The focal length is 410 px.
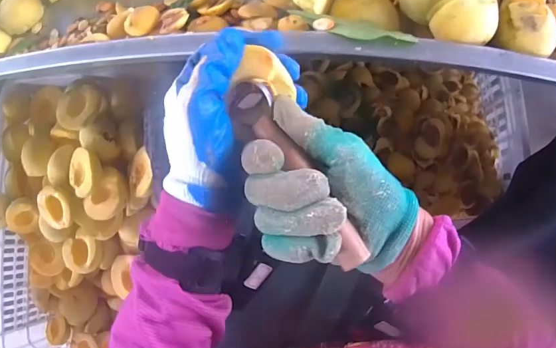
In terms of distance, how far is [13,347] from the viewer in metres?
0.589

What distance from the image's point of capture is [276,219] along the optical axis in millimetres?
248

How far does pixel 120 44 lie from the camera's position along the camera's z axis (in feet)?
1.191

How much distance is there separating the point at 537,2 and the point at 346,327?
355 millimetres

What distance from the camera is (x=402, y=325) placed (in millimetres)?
322

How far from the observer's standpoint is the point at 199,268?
0.924 feet

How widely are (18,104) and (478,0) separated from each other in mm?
694

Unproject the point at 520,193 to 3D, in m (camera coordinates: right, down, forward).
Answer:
(0.256, 0.015, 0.376)

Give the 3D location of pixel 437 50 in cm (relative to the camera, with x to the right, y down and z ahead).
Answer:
(14.0, -10.9, 32.8)

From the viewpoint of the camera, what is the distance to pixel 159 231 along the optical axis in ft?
0.912

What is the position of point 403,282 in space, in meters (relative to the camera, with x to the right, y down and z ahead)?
(0.090, 0.075, 0.273)

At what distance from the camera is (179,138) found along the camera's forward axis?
0.264 m

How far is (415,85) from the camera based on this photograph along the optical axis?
0.609 metres

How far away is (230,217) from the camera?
29.7 cm

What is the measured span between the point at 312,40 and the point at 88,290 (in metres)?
0.542
